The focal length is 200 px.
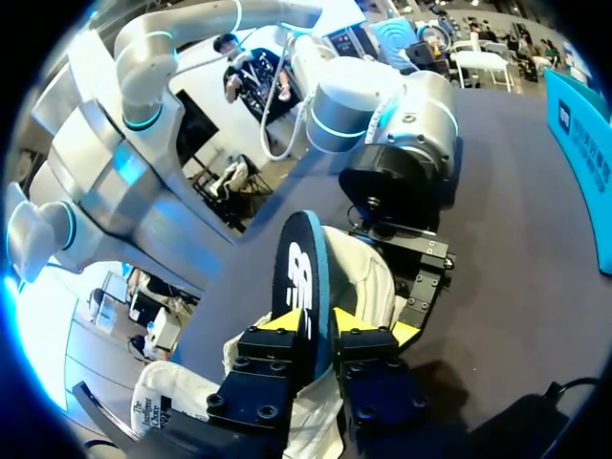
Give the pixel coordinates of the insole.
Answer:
(300, 277)

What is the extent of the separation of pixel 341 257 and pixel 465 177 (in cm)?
24.5

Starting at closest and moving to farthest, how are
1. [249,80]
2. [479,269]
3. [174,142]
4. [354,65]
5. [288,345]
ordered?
[288,345] → [479,269] → [354,65] → [174,142] → [249,80]

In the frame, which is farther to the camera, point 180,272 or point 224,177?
point 224,177

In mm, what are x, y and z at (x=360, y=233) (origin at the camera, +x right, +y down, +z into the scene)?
(39, -1, 193)

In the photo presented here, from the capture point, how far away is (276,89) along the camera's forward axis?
1.209 metres

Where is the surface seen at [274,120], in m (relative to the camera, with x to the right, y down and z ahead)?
(-0.344, -0.896, 1.355)

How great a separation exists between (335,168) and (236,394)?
407mm

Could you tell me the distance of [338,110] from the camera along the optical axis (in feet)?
0.760

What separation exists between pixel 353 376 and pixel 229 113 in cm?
317.8

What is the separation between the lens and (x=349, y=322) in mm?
94

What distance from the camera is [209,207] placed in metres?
1.843

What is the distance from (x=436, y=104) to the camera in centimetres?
17.5

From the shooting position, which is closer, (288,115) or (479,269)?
(479,269)

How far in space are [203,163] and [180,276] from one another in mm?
2301

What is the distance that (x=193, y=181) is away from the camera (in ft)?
3.051

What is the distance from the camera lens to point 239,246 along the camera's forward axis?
41.1 cm

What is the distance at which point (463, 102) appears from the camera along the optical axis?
338mm
